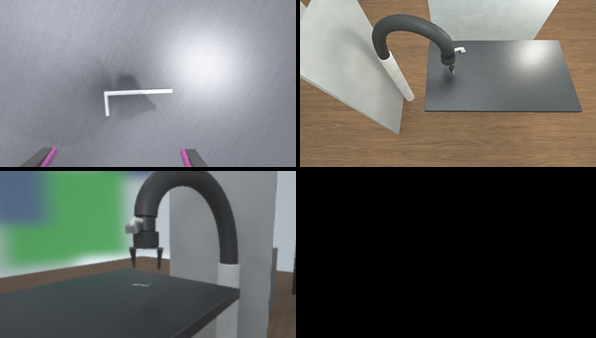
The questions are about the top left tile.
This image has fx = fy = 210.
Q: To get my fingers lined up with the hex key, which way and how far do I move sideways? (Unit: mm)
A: Right: 5 mm.
